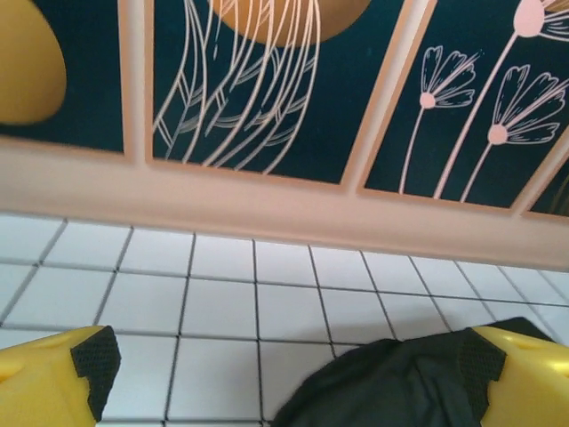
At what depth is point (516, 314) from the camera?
0.60 m

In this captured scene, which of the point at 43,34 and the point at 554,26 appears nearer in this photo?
the point at 43,34

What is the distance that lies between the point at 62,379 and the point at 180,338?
386 millimetres

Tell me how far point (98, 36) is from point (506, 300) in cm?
76.3

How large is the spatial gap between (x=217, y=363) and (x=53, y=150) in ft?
1.28

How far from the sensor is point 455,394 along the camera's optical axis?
0.33 m

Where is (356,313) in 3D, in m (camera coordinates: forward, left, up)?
(0.525, -0.111, -0.146)

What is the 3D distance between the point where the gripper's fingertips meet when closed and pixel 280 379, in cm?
36.0

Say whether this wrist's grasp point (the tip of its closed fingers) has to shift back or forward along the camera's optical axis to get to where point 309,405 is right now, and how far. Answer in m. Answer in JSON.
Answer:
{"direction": "forward", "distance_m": 0.206}

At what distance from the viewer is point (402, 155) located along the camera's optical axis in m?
0.58

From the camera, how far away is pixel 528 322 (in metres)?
0.47

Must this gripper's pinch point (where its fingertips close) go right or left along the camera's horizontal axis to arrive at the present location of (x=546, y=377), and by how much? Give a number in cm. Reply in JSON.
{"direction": "right", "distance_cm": 4.8}

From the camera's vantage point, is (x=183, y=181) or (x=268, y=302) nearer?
(x=268, y=302)

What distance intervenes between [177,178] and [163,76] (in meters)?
0.16

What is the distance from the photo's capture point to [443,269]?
0.66 m

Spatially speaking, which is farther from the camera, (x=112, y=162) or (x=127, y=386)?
(x=112, y=162)

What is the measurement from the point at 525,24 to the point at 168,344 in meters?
0.64

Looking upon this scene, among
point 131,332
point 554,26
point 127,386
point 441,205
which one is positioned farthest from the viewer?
point 441,205

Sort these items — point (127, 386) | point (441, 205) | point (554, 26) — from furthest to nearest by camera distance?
point (441, 205), point (554, 26), point (127, 386)

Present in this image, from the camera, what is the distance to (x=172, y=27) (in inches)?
17.37

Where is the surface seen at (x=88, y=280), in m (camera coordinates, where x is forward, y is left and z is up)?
(0.470, 0.262, -0.088)

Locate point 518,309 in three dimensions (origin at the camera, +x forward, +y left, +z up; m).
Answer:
(0.614, -0.416, -0.165)

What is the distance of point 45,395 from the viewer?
6.7 centimetres

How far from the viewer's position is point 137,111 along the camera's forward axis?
497mm

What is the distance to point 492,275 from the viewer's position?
67.9cm

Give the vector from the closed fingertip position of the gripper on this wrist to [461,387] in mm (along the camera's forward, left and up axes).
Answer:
(238, -169, -130)

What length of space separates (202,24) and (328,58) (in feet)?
0.56
